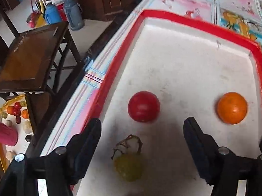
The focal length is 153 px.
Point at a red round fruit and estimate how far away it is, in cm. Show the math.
Location: (144, 106)
Edge pixels: (127, 107), (160, 107)
Size in pixels = 160 - 127 = 33 px
Actual size ~ 3.1 cm
Distance = focal length * actual size / size in pixels = 153 * 3.1 / 33 = 14.4 cm
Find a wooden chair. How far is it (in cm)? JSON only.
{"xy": [27, 57], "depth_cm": 57.4}
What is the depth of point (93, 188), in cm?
11.7
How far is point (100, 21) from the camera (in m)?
1.444
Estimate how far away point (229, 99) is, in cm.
13.8
